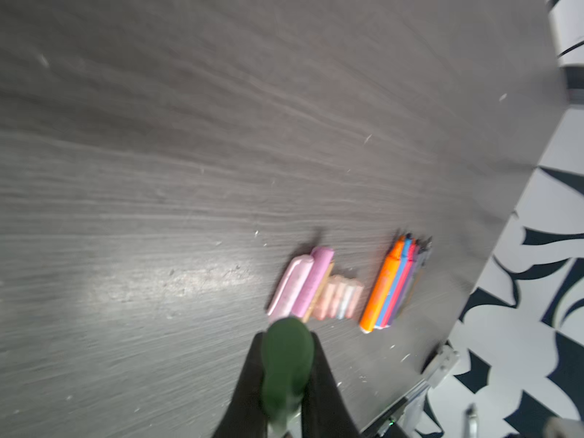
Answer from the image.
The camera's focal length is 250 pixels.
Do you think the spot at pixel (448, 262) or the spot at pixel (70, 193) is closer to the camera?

The spot at pixel (70, 193)

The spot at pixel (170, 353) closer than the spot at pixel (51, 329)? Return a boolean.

False

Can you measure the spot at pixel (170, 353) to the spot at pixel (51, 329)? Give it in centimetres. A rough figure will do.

7 centimeters

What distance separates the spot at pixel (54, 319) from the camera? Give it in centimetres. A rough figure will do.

11 centimeters

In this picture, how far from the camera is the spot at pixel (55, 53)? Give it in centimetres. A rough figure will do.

8 centimeters

